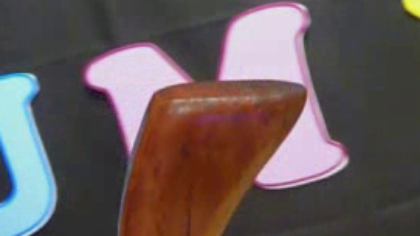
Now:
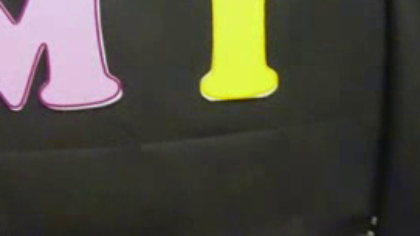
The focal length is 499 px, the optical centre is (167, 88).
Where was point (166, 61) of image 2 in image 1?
[391, 111]
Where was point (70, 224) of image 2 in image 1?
out of view
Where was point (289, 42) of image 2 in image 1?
out of view
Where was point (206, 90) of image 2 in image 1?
out of view
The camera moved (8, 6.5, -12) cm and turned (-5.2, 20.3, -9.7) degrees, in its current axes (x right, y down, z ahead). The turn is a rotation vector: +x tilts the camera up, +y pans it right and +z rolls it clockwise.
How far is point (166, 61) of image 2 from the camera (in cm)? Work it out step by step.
Same point in image 1: (391, 111)
Lens distortion: too large to triangulate
Depth by eye ~ 91.8 cm
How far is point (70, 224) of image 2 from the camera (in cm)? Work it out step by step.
Same point in image 1: out of view, so can't triangulate
Depth by eye ~ 91.7 cm
